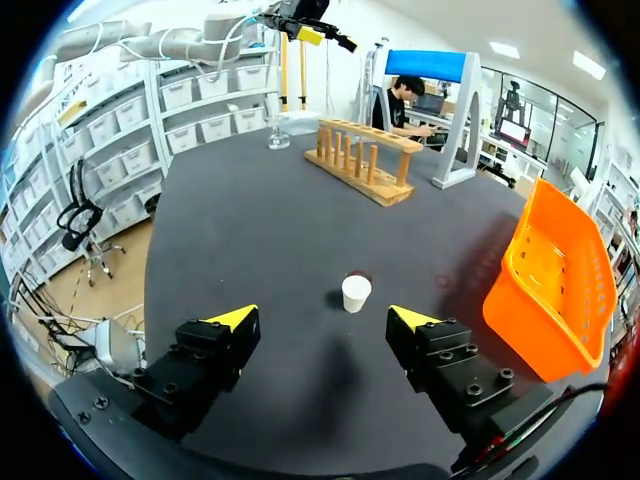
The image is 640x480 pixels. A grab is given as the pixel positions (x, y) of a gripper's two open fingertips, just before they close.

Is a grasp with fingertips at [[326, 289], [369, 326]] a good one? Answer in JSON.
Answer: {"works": true}

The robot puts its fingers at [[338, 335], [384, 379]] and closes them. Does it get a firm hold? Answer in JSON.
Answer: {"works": false, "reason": "misses"}

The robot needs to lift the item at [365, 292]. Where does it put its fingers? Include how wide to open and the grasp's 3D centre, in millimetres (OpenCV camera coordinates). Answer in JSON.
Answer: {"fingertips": [[329, 296], [380, 305]], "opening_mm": 42, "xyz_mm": [25, 55, 162]}

